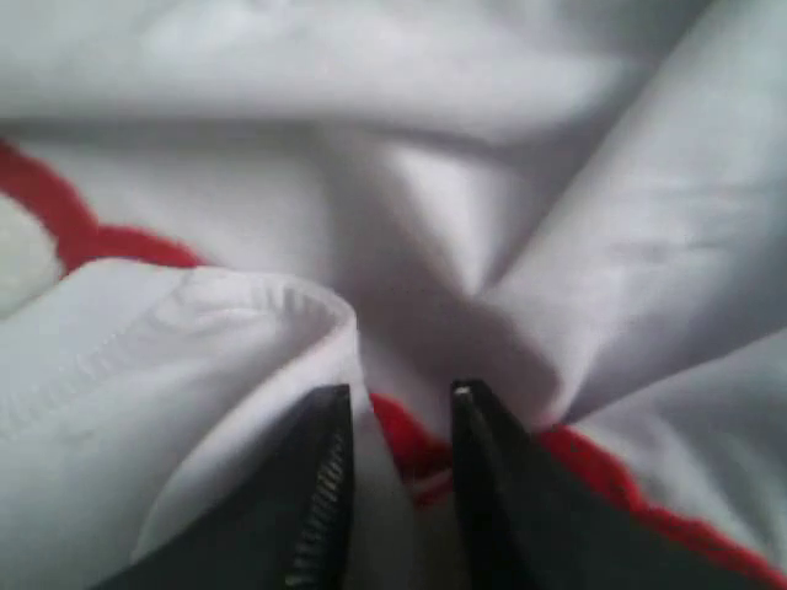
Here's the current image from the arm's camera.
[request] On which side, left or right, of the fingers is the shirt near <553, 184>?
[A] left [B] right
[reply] [B]
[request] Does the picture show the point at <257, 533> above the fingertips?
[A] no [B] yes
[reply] [A]
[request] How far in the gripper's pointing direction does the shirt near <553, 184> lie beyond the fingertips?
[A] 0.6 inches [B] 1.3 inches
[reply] [B]
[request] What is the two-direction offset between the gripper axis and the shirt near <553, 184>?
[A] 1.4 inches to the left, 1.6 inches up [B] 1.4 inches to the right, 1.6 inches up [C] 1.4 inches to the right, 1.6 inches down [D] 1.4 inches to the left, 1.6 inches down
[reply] [B]
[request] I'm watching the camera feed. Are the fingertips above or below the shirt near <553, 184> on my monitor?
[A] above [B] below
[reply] [B]
